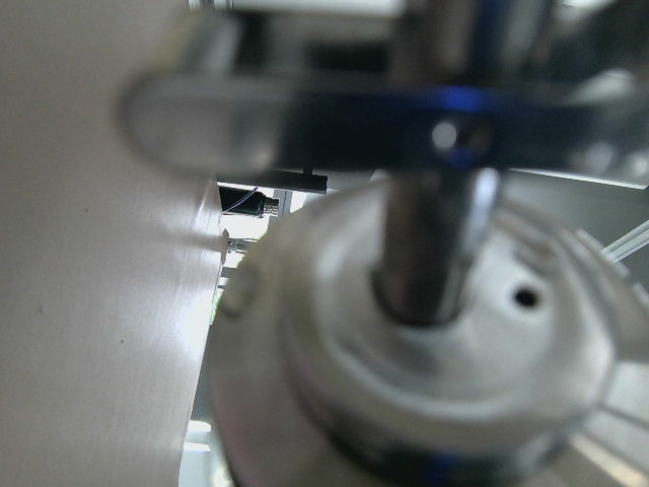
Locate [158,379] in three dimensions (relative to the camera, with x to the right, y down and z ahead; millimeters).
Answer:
(-259, 214, 726)

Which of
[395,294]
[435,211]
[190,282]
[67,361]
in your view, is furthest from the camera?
[190,282]

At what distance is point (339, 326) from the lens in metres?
0.14

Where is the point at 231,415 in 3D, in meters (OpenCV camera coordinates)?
(-0.026, 0.048, 0.129)

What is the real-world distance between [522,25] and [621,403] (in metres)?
0.11

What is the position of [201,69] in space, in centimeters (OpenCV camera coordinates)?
(-2.0, -2.8, 7.7)

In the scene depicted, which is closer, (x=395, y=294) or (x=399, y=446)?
(x=399, y=446)

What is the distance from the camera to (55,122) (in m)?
0.34

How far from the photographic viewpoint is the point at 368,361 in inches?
5.47

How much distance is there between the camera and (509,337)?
146mm

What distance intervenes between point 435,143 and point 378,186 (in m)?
0.09

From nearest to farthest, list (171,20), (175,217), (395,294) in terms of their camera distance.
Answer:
(395,294) → (171,20) → (175,217)

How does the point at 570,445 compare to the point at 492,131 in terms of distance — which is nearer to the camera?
the point at 492,131

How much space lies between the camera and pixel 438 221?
12.3cm

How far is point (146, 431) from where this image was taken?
2.294ft

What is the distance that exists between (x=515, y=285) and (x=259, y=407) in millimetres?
93

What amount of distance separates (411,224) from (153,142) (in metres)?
0.07

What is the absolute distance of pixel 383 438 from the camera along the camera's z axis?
123mm

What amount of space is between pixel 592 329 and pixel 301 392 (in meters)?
0.09

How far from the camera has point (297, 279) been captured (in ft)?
0.51

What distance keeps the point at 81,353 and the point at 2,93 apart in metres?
0.25

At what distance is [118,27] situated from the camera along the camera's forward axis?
0.42m

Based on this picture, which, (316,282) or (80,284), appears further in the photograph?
(80,284)
